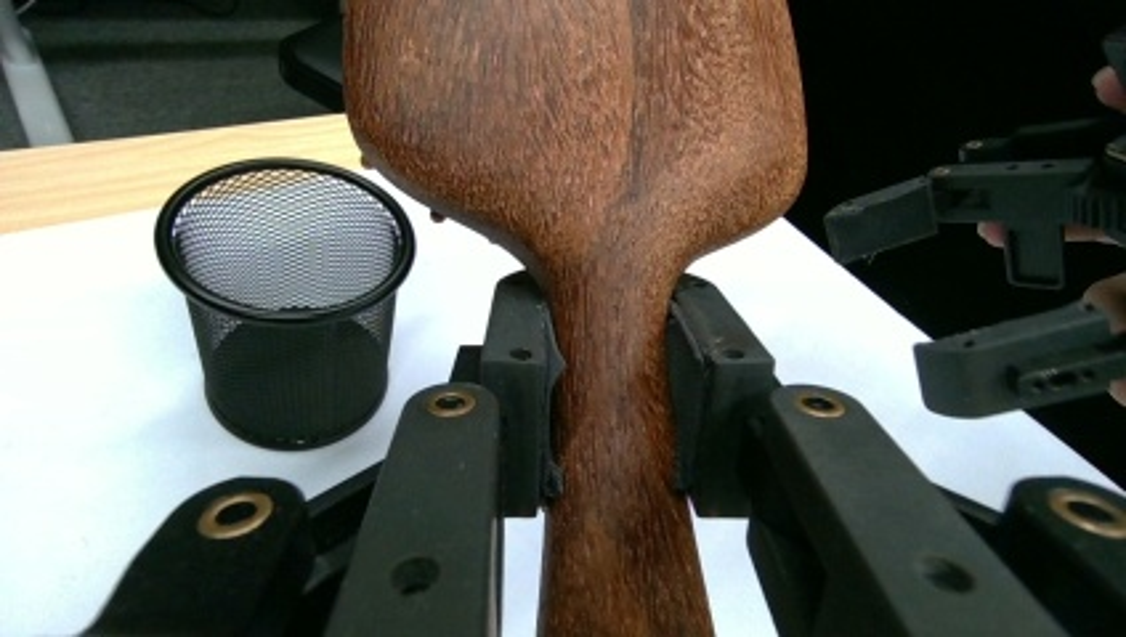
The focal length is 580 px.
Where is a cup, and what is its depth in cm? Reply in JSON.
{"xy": [282, 234], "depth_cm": 24.8}
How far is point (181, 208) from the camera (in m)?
0.21
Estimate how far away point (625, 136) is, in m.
0.08
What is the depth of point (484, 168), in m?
0.08
